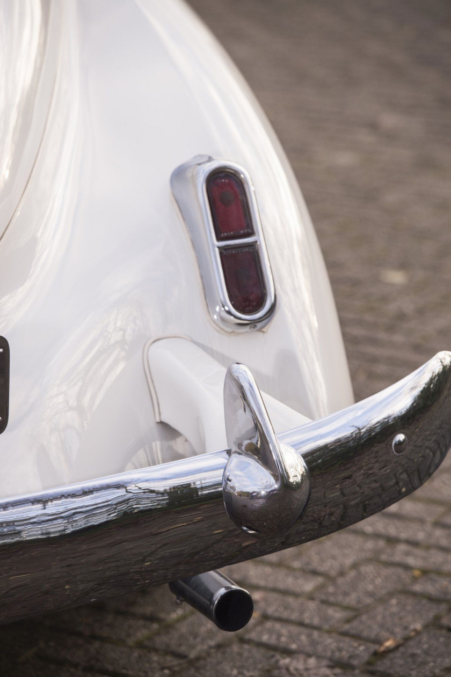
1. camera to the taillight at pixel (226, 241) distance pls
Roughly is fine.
Roughly 117 cm.
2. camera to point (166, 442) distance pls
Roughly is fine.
Roughly 114 cm.
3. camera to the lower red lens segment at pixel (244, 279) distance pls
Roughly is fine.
Roughly 118 cm.
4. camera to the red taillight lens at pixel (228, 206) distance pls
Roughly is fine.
Roughly 119 cm.
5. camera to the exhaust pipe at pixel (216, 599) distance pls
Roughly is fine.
Roughly 109 cm.
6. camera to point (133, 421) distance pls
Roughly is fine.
Roughly 113 cm.
